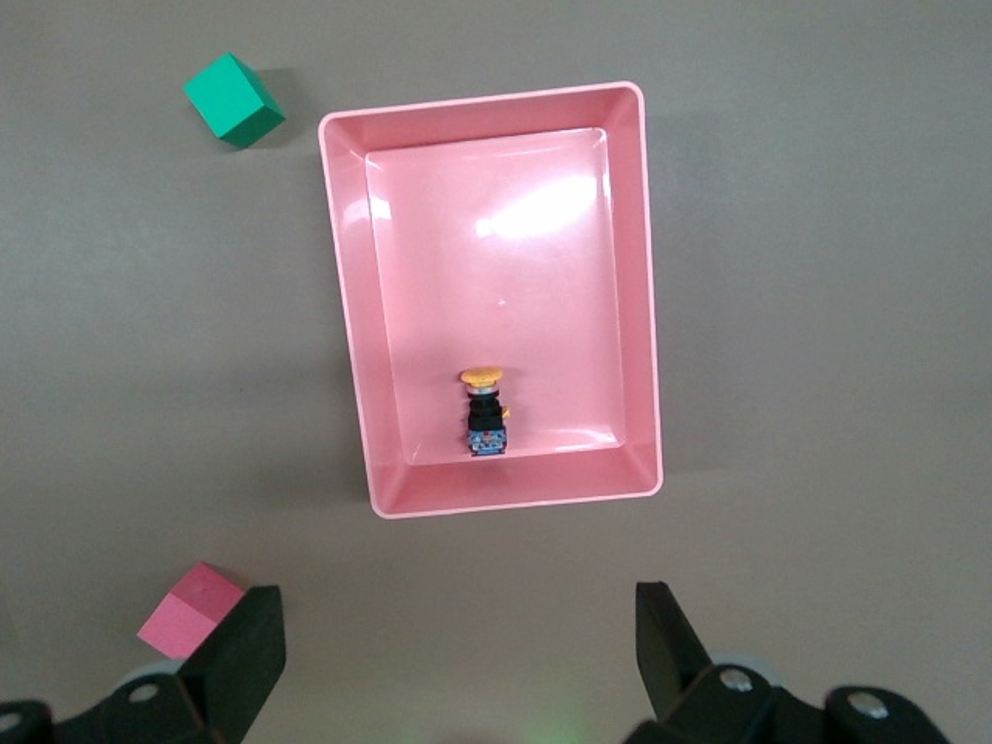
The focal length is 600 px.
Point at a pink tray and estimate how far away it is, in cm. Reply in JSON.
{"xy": [490, 225], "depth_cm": 55.0}
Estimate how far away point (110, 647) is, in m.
0.639
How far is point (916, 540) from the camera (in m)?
0.604
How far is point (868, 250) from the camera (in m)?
0.549
